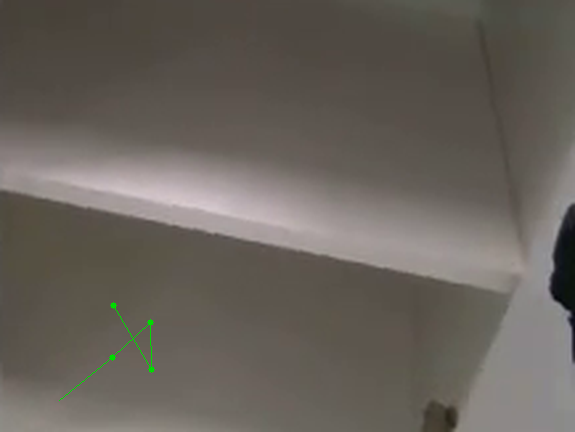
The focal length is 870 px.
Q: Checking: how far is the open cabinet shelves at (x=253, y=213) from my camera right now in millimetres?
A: 593 millimetres.
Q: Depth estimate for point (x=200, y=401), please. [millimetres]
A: 809 millimetres.
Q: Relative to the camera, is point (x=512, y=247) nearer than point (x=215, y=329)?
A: Yes.
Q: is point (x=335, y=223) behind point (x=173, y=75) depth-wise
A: No.
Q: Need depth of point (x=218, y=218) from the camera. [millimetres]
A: 585 millimetres.
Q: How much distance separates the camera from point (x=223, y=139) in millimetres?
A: 663 millimetres.
